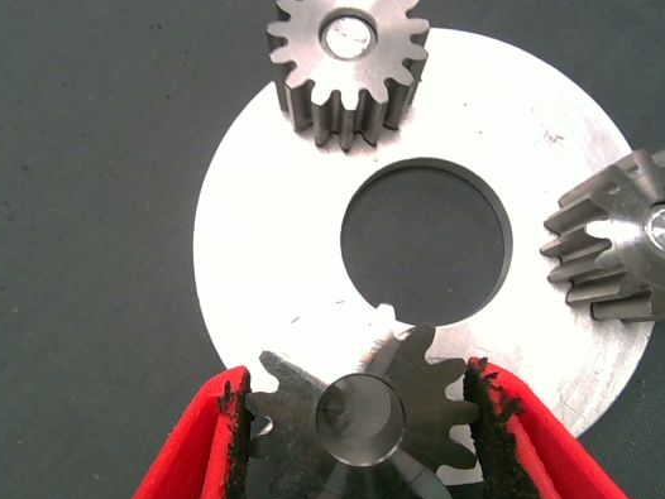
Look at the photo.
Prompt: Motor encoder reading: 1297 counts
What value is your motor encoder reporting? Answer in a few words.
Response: 1297 counts

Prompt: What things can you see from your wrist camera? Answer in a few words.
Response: Three metal gears, a round plate, gripper fingers

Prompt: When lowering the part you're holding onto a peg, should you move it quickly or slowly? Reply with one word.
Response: Slowly

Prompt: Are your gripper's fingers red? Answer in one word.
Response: Yes

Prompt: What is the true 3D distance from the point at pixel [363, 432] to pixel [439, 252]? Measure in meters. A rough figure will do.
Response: Looks like 0.08 m.

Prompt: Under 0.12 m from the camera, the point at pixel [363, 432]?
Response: yes

